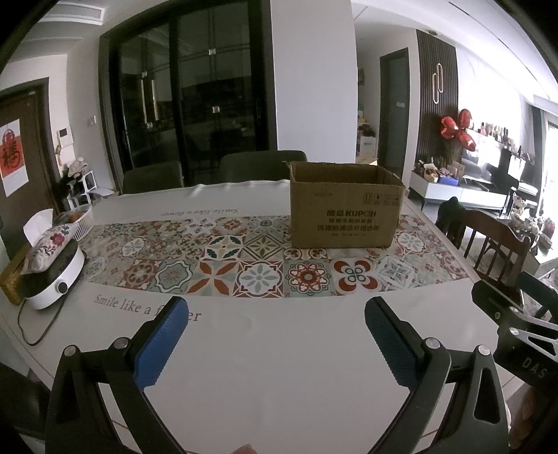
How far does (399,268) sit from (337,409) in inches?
11.88

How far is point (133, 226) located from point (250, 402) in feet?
2.040

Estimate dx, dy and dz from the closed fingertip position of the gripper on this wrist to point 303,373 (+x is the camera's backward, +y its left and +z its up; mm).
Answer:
(-104, -35, -139)

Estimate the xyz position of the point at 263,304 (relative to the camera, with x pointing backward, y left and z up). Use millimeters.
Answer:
(-336, 21, -108)

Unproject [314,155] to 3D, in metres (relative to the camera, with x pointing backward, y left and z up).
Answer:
(-1.477, -0.278, 0.603)

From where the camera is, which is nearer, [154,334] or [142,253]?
[154,334]

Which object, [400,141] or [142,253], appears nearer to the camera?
[142,253]

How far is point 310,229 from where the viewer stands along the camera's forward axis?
0.420 meters

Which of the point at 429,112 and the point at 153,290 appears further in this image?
the point at 429,112

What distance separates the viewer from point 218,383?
222mm

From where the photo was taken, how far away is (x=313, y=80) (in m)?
1.165

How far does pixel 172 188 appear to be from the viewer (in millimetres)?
859

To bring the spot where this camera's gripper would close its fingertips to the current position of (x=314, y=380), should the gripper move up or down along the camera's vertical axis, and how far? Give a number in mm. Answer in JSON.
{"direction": "down", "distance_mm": 145}

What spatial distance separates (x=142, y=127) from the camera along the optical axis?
1.435 m

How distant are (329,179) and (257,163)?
1.391 ft

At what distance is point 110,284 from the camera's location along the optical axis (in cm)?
36.8

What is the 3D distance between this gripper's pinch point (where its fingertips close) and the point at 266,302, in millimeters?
221

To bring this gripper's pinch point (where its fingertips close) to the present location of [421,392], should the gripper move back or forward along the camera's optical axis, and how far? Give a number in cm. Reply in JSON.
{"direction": "back", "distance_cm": 8.9}

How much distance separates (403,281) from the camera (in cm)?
35.2

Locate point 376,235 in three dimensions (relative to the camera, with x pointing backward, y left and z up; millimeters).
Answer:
(-420, -211, 5)

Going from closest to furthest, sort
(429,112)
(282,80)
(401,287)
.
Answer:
(401,287)
(282,80)
(429,112)

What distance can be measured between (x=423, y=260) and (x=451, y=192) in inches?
92.95

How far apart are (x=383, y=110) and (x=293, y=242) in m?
3.550

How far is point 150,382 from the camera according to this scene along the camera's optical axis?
60mm

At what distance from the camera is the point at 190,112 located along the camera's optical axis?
1.378 meters

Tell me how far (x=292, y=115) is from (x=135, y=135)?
4.611 feet

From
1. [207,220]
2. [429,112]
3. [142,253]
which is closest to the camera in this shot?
[142,253]
